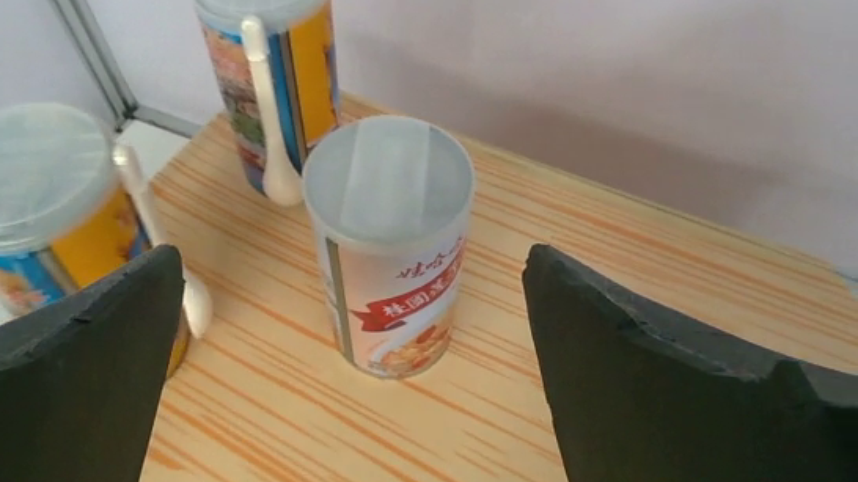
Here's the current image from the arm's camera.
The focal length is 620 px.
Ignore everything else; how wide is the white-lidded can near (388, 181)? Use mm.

approximately 58 mm

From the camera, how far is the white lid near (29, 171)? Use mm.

approximately 213 mm

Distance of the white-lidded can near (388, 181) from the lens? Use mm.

approximately 235 mm

